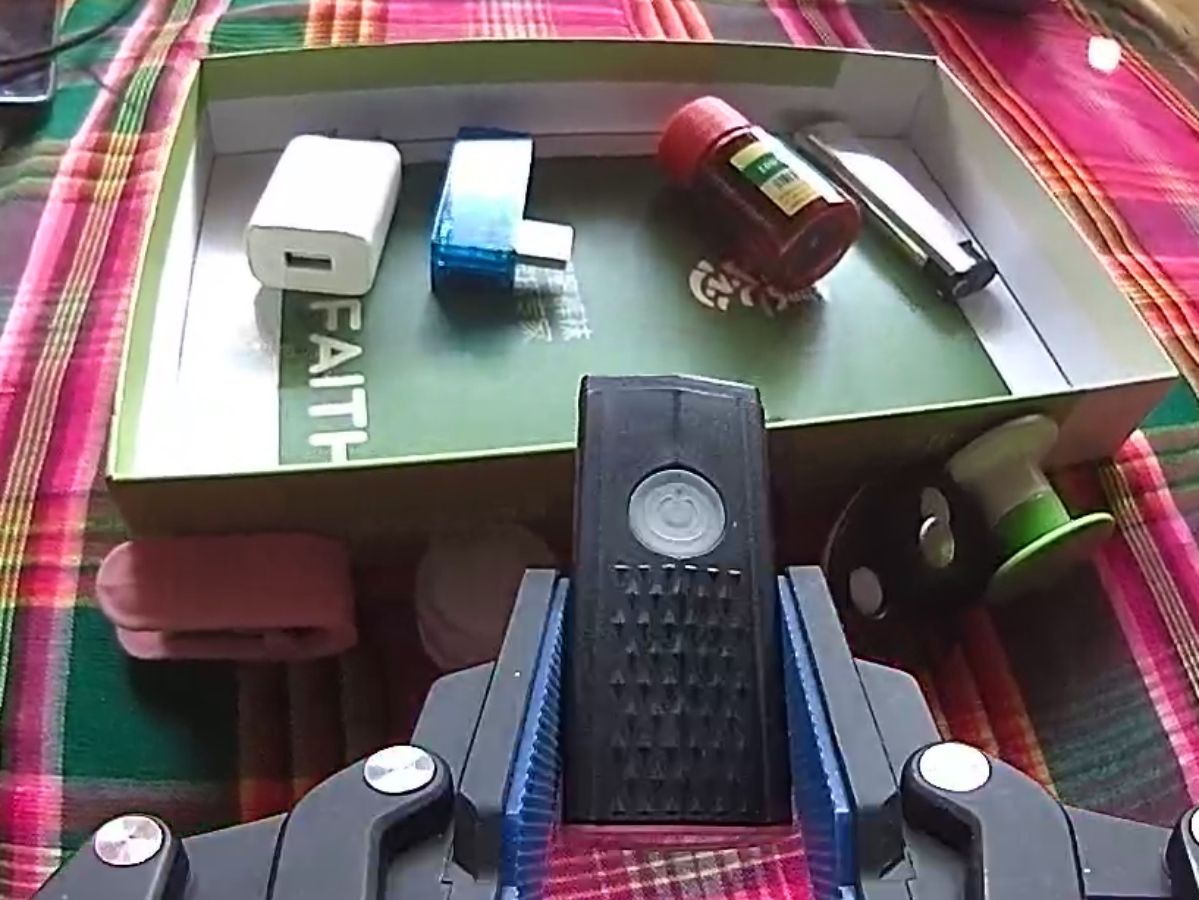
Q: Please estimate how far the white charger block @ (319,222) lies from the shallow box @ (392,414). Roughly is fine.
A: 5cm.
Q: I'm about to grab the red bottle @ (784,216). How wide is it? Roughly is fine.
A: 3cm.
Q: Which is farther away in this picture, the red bottle @ (784,216) or the shallow box @ (392,414)?
A: The red bottle.
Q: Looking at this photo, what's the depth of the white charger block @ (319,222)? Roughly is fine.
A: 20cm.
Q: If you measured the red bottle @ (784,216) with a tape, what would you get along its longest side? Roughly is fine.
A: 6cm.
